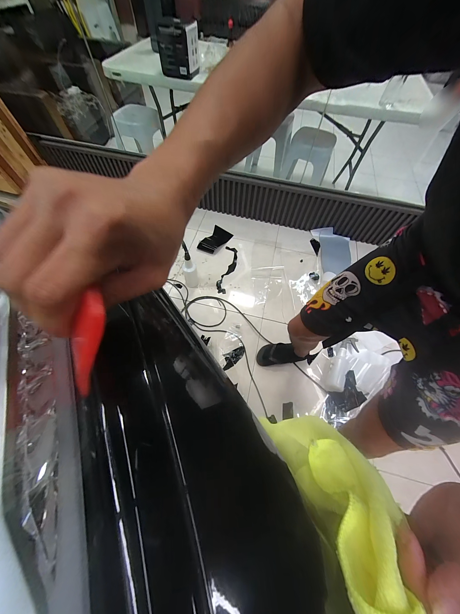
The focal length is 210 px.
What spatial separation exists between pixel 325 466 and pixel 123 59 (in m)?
1.916

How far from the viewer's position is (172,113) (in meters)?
1.507

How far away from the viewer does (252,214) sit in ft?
5.236

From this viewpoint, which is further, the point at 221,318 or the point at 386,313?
the point at 221,318

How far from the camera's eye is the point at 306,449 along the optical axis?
30.6 centimetres

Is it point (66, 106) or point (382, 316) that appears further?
point (66, 106)

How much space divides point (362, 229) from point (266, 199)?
0.728m

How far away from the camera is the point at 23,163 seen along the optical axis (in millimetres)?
1450

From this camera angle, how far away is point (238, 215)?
1.637 m

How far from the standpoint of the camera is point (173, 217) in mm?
158

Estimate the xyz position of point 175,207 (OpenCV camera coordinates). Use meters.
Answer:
(-0.043, -0.079, 0.164)

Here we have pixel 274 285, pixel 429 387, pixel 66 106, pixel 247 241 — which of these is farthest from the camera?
pixel 66 106

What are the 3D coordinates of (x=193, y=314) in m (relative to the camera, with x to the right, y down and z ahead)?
(-0.211, 0.050, 1.209)

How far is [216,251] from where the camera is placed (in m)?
1.489

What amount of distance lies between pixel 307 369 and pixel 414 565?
1001 millimetres

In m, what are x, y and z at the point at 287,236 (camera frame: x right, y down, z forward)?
(0.447, -0.529, 1.558)

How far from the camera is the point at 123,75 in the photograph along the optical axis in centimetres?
114.4

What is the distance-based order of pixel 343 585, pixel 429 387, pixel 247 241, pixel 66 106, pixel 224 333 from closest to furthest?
1. pixel 343 585
2. pixel 429 387
3. pixel 224 333
4. pixel 247 241
5. pixel 66 106

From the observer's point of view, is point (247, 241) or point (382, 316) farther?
point (247, 241)

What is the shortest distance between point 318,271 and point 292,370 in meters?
0.722

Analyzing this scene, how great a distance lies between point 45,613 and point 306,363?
1143mm

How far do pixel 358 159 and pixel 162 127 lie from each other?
4.991 feet

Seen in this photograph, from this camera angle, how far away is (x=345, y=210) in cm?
138.8
